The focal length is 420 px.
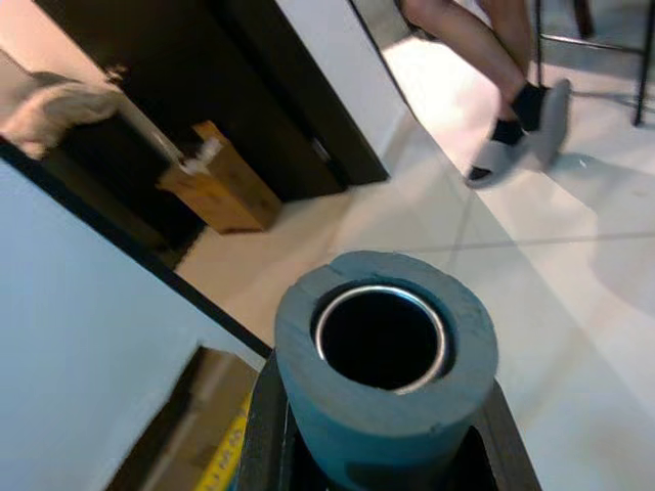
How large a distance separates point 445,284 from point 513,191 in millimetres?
1249

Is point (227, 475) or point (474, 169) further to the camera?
point (474, 169)

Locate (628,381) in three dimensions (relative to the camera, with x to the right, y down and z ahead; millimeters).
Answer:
(546, 259, 742)

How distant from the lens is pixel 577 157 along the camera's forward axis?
1141mm

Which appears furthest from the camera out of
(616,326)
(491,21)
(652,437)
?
(491,21)

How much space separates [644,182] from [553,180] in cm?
21.0

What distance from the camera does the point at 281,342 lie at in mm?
62

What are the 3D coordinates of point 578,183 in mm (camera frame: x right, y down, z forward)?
(660, -146, 1078)

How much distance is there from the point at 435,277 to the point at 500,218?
3.883 feet

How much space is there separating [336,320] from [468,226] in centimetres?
121.1

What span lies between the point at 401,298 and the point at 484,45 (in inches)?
46.54

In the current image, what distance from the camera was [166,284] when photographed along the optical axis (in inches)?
36.81

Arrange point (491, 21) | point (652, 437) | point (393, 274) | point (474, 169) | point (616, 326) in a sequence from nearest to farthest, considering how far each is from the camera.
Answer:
point (393, 274)
point (652, 437)
point (616, 326)
point (491, 21)
point (474, 169)

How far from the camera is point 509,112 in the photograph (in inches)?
48.64

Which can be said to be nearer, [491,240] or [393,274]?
[393,274]

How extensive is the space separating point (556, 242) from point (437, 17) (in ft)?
2.146

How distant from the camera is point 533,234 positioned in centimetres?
105.1

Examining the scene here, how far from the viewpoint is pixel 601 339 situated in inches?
31.93

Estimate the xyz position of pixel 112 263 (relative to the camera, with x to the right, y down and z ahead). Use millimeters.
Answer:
(-457, 52, 861)

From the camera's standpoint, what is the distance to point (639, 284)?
839 millimetres

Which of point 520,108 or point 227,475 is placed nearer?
point 227,475

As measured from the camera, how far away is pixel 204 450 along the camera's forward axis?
770mm

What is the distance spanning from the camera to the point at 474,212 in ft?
4.033
